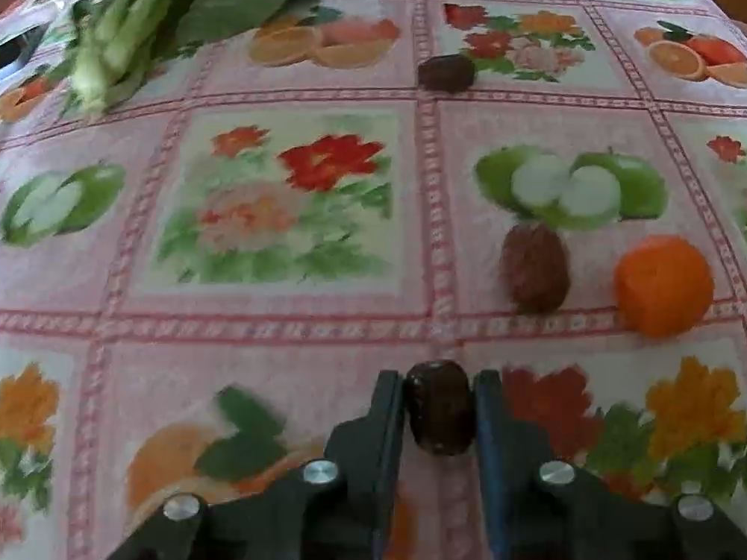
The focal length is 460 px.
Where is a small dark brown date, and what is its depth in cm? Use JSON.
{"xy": [536, 272], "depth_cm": 13.9}
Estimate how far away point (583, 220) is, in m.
0.17
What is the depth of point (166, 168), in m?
0.17
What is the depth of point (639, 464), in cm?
12.1
